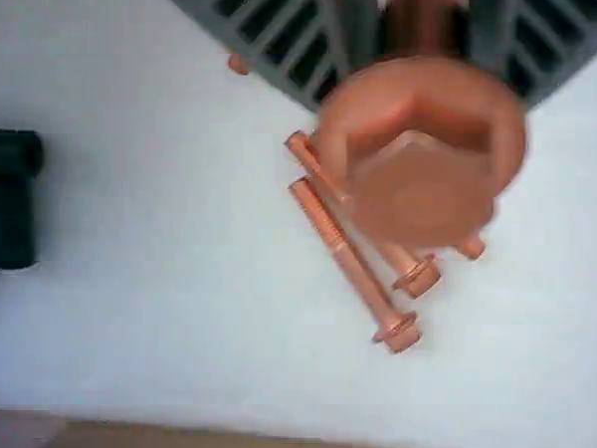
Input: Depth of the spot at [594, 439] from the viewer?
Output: approx. 12.2 inches
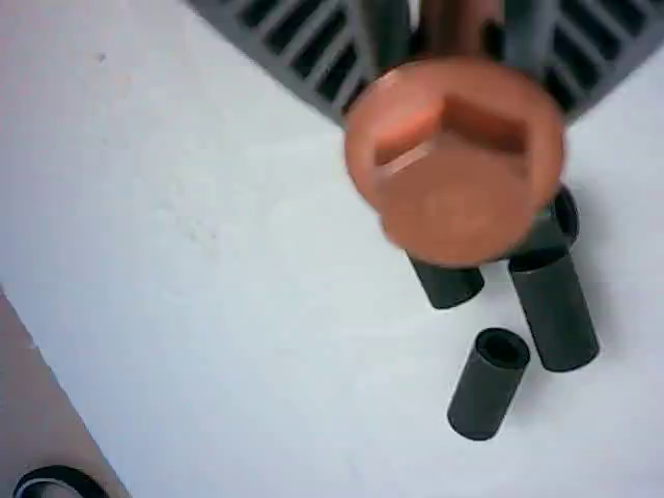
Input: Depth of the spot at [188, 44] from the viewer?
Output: approx. 8.9 inches
